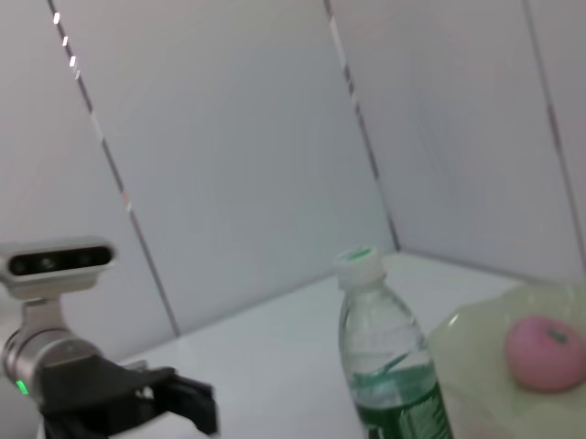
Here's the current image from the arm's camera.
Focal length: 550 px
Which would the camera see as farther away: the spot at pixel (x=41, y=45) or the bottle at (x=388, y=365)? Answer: The spot at pixel (x=41, y=45)
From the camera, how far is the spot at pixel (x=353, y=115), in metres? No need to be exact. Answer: 0.93 m
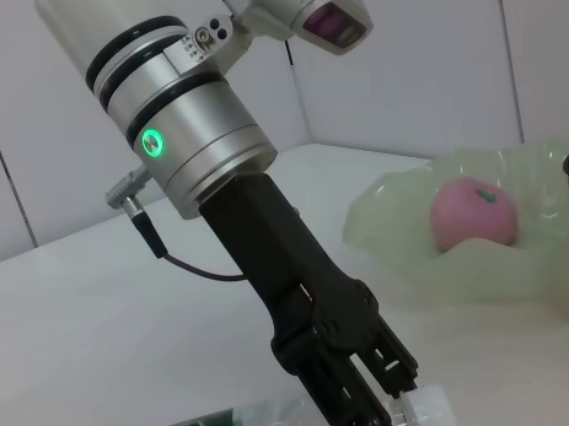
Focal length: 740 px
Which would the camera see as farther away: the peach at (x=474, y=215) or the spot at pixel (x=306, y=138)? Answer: The spot at pixel (x=306, y=138)
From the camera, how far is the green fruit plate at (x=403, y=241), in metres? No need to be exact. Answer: 0.59 m
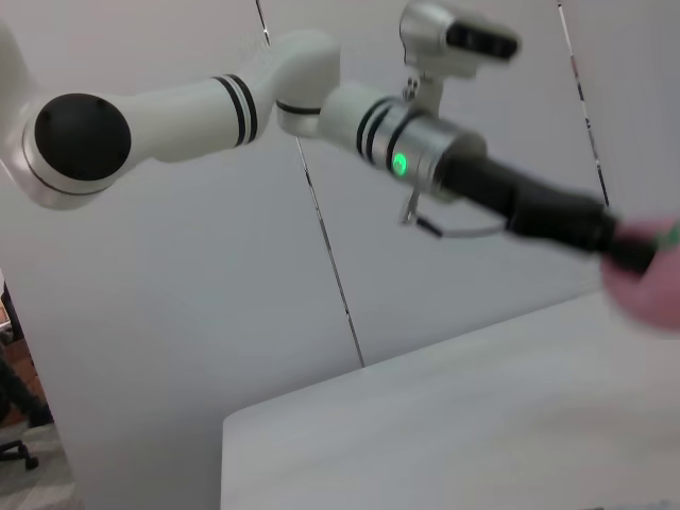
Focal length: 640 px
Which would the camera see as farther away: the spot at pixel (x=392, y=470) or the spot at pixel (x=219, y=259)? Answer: The spot at pixel (x=219, y=259)
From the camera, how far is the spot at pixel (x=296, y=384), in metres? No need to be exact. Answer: 0.90 m
